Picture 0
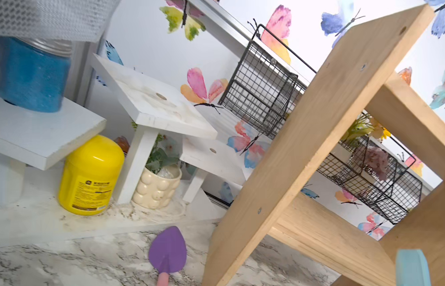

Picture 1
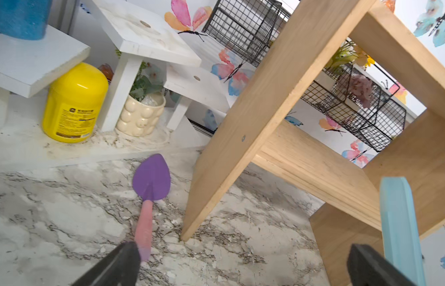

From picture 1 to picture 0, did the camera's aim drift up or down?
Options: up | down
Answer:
up
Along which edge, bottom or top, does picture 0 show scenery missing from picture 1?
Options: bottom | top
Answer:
top
